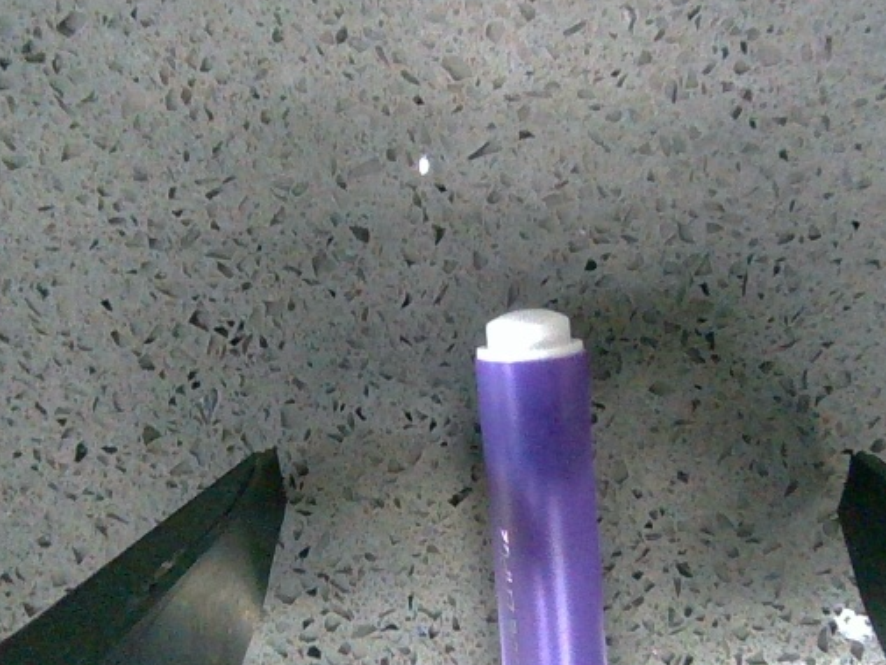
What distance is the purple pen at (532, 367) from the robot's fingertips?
~1.9 centimeters.

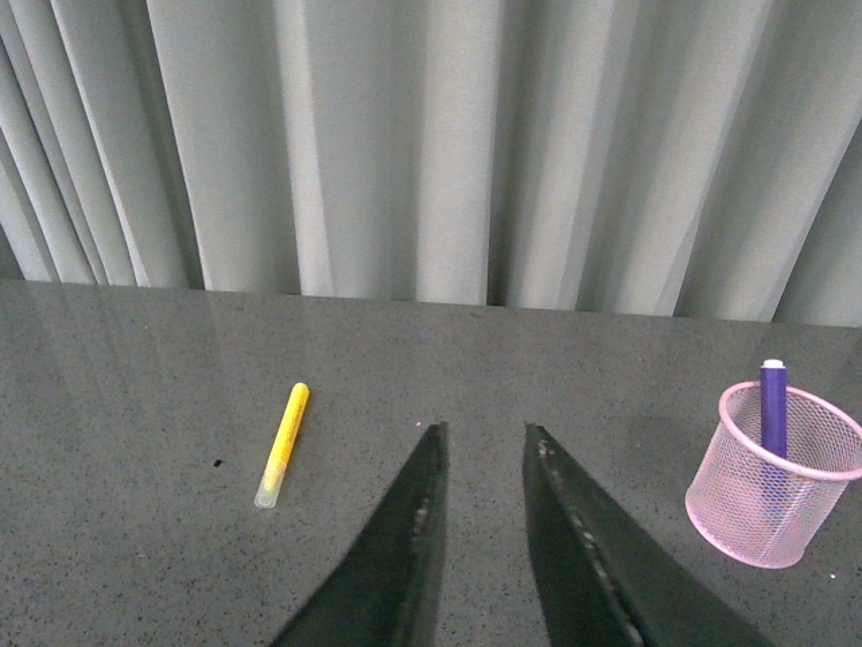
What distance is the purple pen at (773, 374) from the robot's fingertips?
~35.0 centimeters.

